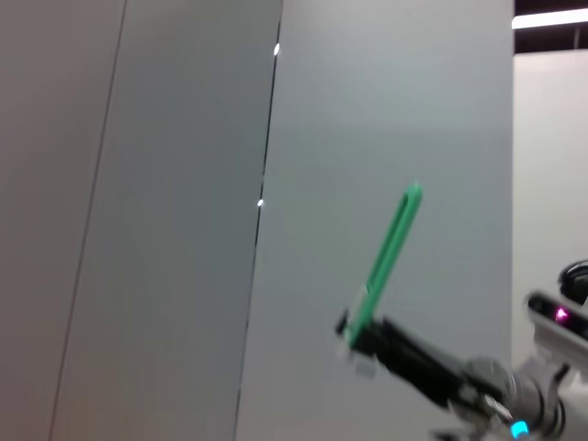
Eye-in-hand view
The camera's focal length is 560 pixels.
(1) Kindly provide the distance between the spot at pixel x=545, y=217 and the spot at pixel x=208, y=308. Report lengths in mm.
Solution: 1861
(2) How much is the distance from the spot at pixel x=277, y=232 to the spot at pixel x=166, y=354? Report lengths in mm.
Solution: 307
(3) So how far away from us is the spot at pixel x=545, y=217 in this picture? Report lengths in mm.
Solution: 2250
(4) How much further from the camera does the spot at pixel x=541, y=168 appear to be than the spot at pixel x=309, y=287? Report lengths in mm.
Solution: 1500
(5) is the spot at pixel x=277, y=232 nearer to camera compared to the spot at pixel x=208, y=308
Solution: No.
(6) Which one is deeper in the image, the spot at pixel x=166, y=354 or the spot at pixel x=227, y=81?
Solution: spot at pixel x=227, y=81
